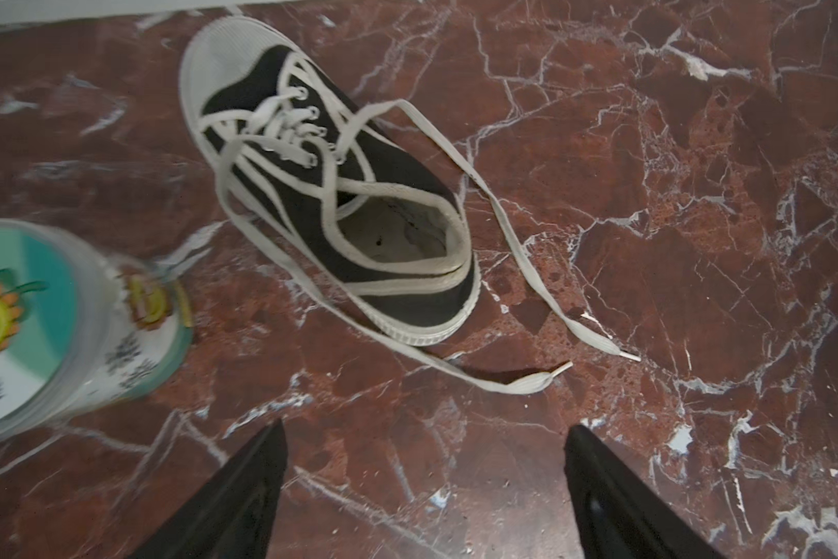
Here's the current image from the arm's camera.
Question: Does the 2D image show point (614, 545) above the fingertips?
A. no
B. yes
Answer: A. no

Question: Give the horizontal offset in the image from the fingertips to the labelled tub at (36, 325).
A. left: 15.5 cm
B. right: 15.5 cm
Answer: A. left: 15.5 cm

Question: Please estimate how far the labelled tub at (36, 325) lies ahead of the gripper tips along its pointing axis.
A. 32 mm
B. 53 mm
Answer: B. 53 mm

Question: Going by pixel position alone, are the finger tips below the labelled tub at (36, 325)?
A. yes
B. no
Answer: A. yes

